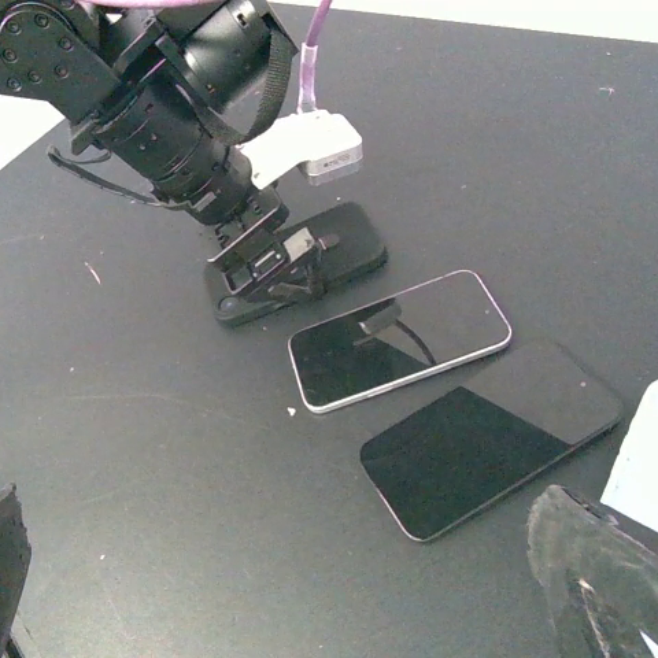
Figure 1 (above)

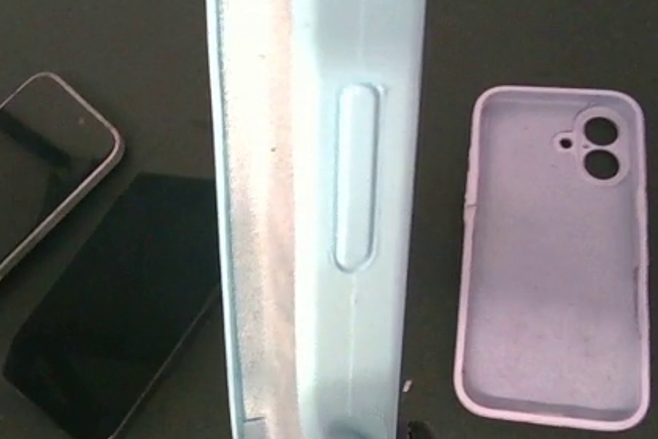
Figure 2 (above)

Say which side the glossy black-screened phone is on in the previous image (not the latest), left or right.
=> right
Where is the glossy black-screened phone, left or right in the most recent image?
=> left
